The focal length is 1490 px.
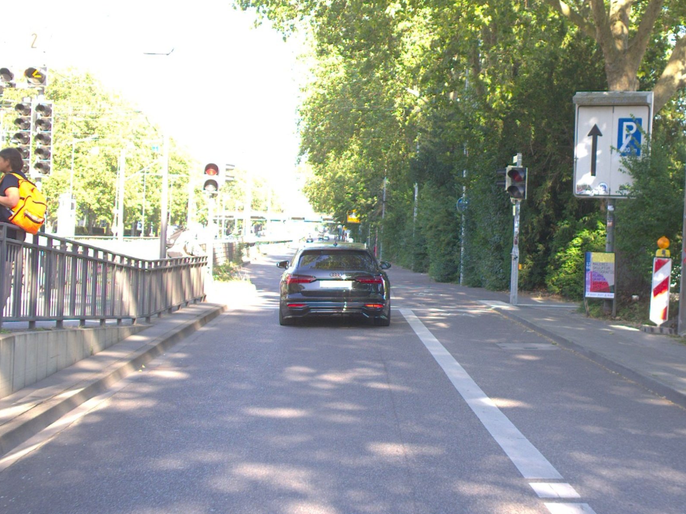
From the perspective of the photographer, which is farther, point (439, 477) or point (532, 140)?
point (532, 140)

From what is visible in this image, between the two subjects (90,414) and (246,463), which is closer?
(246,463)

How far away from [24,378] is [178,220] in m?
13.5

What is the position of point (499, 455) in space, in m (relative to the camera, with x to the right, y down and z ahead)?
(1.16, 1.47, 11.05)

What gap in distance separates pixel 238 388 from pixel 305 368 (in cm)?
246

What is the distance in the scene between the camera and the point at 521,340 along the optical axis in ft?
77.2

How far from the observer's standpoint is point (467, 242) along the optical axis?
180 feet

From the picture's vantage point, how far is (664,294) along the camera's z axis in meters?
24.3

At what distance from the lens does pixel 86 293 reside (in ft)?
54.1

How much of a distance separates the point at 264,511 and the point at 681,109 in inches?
1043

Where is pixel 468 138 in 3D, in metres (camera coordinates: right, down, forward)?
(4.40, -4.14, 52.04)

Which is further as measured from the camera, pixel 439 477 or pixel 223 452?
pixel 223 452

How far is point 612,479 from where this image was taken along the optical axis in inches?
390

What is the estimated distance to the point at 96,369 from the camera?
16.2m

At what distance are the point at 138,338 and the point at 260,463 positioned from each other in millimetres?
9338

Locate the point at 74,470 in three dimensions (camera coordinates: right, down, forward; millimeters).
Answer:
(-1826, 1448, 10151)

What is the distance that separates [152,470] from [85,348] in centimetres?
569

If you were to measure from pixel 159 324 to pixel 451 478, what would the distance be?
14.6 meters

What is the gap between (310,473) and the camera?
399 inches

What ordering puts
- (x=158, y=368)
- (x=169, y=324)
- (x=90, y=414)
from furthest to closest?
(x=169, y=324), (x=158, y=368), (x=90, y=414)

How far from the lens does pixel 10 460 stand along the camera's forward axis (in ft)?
34.0

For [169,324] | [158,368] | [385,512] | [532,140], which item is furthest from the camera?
[532,140]

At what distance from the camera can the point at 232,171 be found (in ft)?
115
